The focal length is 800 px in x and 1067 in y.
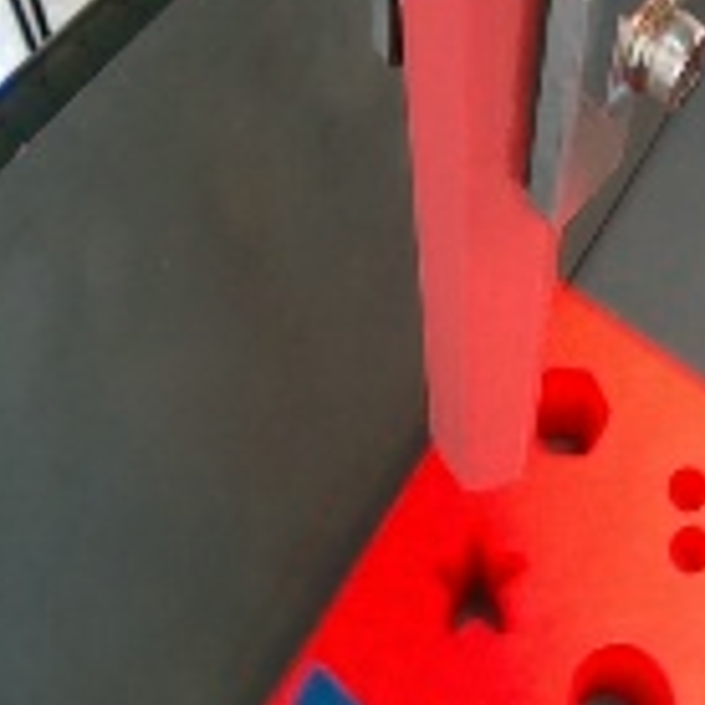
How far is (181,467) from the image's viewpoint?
0.331 meters

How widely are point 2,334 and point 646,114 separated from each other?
0.352m

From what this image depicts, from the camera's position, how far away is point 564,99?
0.120 m

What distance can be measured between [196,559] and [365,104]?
166mm

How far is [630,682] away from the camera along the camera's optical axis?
1.054 feet

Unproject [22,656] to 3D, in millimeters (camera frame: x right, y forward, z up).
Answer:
(-116, 306, -80)

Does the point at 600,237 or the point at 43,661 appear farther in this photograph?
the point at 600,237

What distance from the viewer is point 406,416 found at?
380mm

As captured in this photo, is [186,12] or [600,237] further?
[600,237]

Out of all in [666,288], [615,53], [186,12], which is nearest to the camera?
[615,53]

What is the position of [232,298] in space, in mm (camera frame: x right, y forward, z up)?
(-49, 340, 17)

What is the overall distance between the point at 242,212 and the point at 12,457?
11.1 centimetres

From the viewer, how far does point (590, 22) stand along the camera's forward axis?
0.353ft

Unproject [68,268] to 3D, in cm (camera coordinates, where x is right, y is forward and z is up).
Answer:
(-10.5, 31.0, 2.4)

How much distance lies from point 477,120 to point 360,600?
0.732 feet

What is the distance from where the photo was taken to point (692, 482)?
33.3cm

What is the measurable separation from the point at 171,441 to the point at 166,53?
117mm

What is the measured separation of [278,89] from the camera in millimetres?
348

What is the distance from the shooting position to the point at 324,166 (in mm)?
358

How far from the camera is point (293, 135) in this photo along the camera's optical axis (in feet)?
1.152

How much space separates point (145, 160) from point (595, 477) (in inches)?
8.20

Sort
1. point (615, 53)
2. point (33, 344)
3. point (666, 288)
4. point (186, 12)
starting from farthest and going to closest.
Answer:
1. point (666, 288)
2. point (186, 12)
3. point (33, 344)
4. point (615, 53)

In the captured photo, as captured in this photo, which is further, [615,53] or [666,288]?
[666,288]
